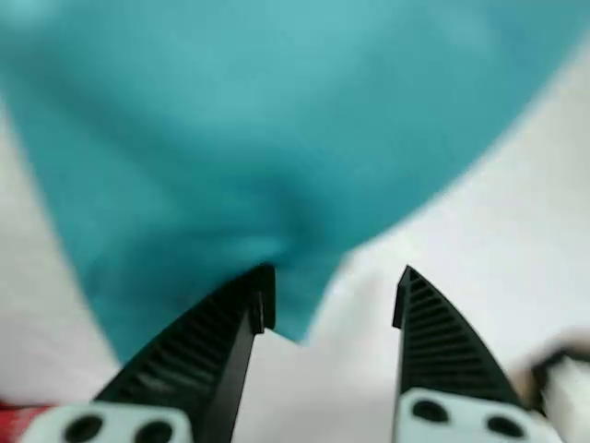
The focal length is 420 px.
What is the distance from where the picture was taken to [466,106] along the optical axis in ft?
0.390

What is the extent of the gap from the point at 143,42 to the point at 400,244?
0.096m

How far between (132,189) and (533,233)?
0.429 ft

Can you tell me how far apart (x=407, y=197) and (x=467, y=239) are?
28mm

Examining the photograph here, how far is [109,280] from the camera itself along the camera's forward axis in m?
0.133

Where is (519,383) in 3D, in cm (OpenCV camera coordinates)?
(9.7, 7.0, 18.1)

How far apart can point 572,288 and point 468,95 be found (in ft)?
0.300

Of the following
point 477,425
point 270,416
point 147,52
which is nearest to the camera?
point 477,425

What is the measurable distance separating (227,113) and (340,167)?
3.6 cm

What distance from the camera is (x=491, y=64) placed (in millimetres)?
114

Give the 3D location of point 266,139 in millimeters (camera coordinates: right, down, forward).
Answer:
(-8, -23, 117)

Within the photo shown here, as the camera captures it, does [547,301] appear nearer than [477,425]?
No

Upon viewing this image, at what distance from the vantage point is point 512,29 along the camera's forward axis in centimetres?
11.0

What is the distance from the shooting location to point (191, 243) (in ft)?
0.427

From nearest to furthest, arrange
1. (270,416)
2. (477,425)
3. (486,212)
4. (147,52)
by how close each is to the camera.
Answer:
(477,425)
(147,52)
(486,212)
(270,416)

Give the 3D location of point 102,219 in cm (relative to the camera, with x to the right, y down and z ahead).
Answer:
(-5.6, -0.1, 12.3)

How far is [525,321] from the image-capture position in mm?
163

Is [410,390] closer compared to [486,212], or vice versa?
[410,390]

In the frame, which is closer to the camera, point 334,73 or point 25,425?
point 334,73

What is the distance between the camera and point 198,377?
0.086 meters

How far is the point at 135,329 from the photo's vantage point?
0.144 metres

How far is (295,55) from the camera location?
0.350 feet

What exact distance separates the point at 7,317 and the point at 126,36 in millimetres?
100
